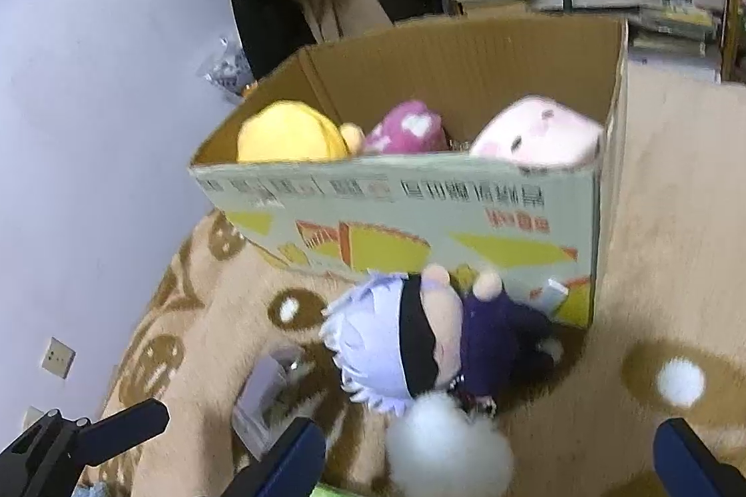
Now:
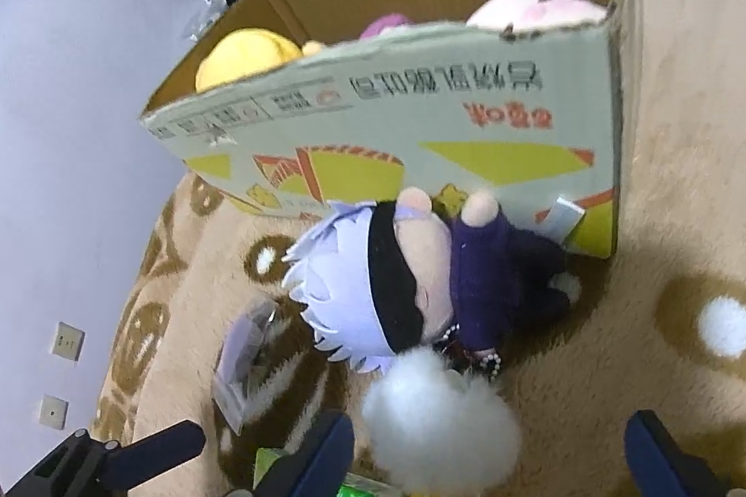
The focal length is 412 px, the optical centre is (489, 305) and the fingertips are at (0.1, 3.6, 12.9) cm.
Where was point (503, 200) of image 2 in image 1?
[506, 279]
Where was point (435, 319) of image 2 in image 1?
[446, 370]
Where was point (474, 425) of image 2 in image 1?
[480, 452]
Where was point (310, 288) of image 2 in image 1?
[345, 338]
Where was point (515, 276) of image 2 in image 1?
[513, 340]
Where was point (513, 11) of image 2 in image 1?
[523, 124]
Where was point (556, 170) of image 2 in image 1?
[549, 260]
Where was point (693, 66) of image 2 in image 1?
[667, 160]
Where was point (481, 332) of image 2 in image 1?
[483, 381]
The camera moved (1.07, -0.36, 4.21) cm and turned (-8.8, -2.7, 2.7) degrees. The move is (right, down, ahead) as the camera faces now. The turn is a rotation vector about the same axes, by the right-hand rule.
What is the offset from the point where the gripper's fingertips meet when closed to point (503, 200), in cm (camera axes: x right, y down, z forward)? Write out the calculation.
In image 1: (506, 279)
Lens distortion: small
Without the rotation = (506, 279) rotated by (8.8, 2.7, -2.7) degrees = (523, 213)
Disparity in x = 523 - 503 = 20 px
Pixels from centre = 523 - 489 = 34 px
Depth = (focal length * move right - pixels from centre * move ahead) / disparity = (412 * 1.07 - 34 * 4.21) / 20 = (440.84 - 143.14) / 20 = 297.7 / 20 = 14.9 cm
Right of the camera = (x - centre x) * depth / focal length = (503 - 489) * 14.9 / 412 = 0.5 cm
Down from the camera = (y - centre y) * depth / focal length = (200 - 305) * 14.9 / 412 = -3.8 cm
From the fingertips = (right, down, depth) - fingertips = (0.5, -3.8, 14.9) - (0.1, 3.6, 12.9) = (0.4, -7.4, 2.0) cm
Is that point where the fingertips would close? no
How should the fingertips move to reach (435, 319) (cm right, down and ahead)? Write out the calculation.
In image 1: (446, 370)
Lens distortion: small
Without the rotation = (446, 370) rotated by (8.8, 2.7, -2.7) degrees = (468, 308)
Disparity in x = 468 - 435 = 33 px
Pixels from centre = 468 - 489 = -21 px
Depth = (focal length * move right - pixels from centre * move ahead) / disparity = (412 * 1.07 - (-21) * 4.21) / 33 = (440.84 - (-88.41)) / 33 = 529.25 / 33 = 16.0 cm
Right of the camera = (x - centre x) * depth / focal length = (435 - 489) * 16.0 / 412 = -2.1 cm
Down from the camera = (y - centre y) * depth / focal length = (319 - 305) * 16.0 / 412 = 0.5 cm
From the fingertips = (right, down, depth) - fingertips = (-2.1, 0.5, 16.0) - (0.1, 3.6, 12.9) = (-2.2, -3.1, 3.1) cm
Is that point where the fingertips would close? no
